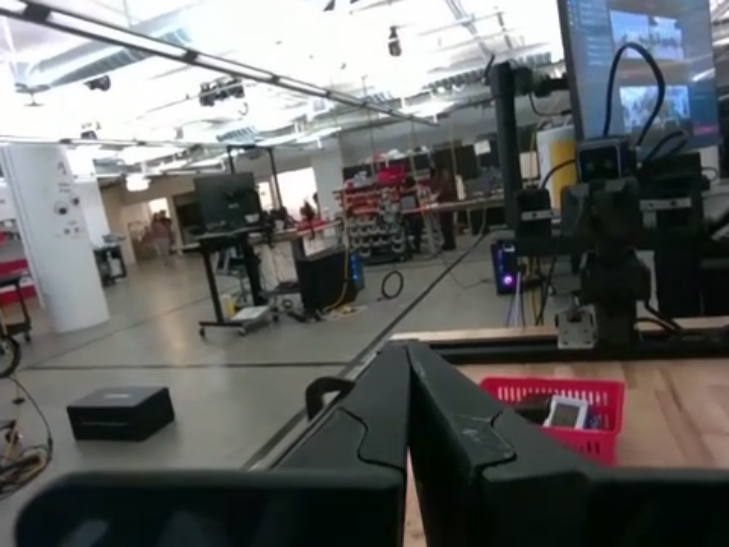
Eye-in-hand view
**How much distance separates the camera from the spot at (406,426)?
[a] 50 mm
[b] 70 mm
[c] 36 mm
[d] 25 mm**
b

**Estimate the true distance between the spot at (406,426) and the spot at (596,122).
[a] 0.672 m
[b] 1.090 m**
b

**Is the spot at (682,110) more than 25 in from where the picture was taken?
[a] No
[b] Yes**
b

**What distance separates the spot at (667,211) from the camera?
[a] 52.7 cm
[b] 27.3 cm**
a

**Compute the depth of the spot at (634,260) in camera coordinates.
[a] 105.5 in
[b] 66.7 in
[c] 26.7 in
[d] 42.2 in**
c

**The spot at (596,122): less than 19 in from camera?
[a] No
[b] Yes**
a

